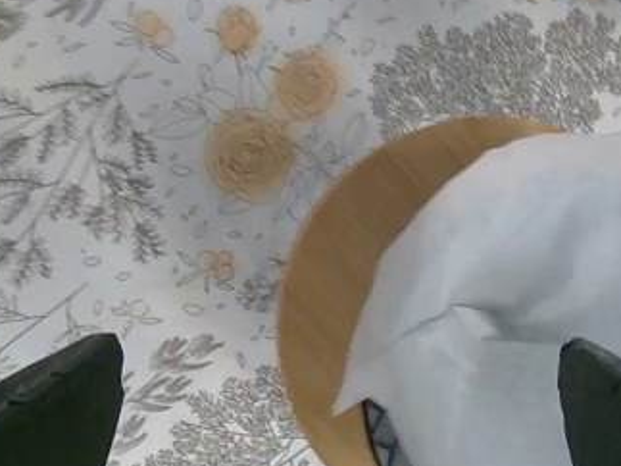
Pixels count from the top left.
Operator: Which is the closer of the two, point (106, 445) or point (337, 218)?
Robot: Looking at point (106, 445) and point (337, 218), the camera sits closer to point (106, 445).
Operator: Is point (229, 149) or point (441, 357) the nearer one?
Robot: Checking point (229, 149) against point (441, 357), the one with less depth is point (441, 357).
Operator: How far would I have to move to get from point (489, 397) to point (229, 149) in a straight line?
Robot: The estimated distance from point (229, 149) to point (489, 397) is 21.5 centimeters.
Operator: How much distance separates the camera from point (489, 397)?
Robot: The camera depth at point (489, 397) is 15.3 centimeters.
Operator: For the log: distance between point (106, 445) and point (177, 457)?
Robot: As the crow flies, point (106, 445) to point (177, 457) is 21.7 centimeters.
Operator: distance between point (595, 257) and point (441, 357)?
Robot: Measured in 3D, the distance from point (595, 257) to point (441, 357) is 3.8 centimeters.
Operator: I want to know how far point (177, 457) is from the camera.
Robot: Point (177, 457) lies at roughly 34.7 centimeters from the camera.
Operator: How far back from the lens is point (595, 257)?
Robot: The depth of point (595, 257) is 15.1 centimeters.
